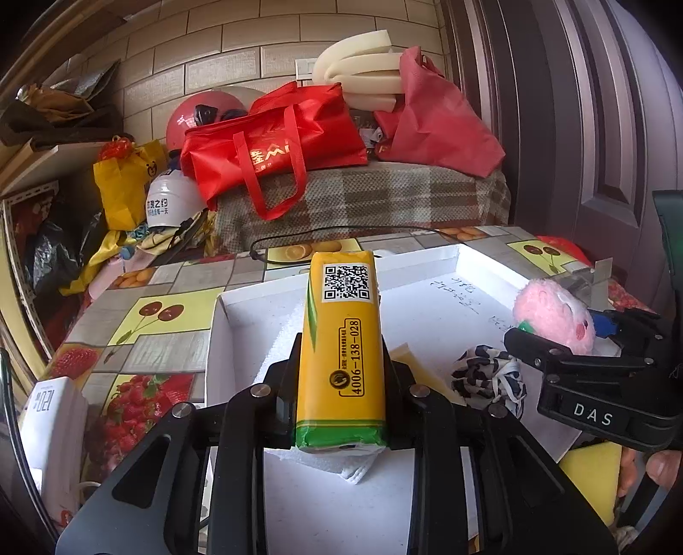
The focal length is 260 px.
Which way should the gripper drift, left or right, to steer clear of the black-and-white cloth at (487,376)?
Left
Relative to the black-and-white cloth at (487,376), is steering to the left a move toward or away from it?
Away from
